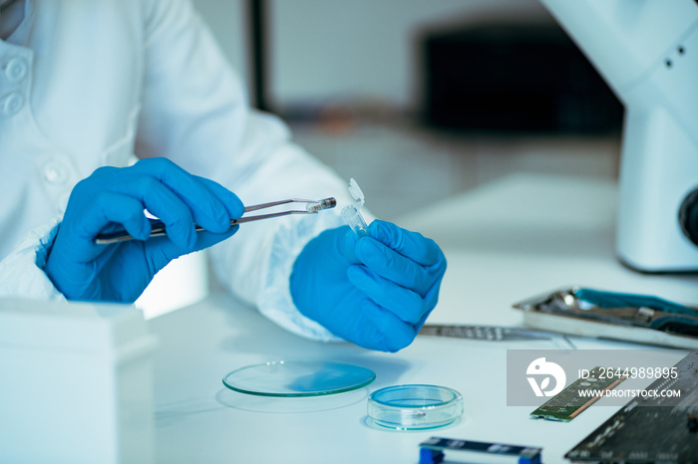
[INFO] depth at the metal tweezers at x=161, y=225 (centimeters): 64.0
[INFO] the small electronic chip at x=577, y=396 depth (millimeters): 630
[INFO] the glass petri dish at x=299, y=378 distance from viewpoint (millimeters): 661
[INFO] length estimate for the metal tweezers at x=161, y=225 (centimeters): 13.6
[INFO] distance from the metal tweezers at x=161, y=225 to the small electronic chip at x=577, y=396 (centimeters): 24.9
